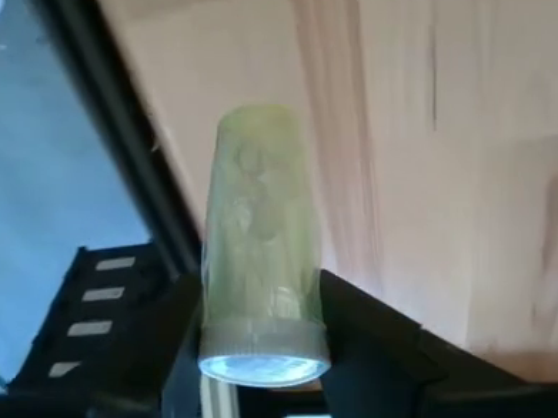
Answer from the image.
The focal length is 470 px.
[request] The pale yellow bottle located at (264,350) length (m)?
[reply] 0.065 m
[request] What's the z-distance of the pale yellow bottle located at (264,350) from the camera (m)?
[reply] 0.084 m
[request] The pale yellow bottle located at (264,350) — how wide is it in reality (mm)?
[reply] 24 mm
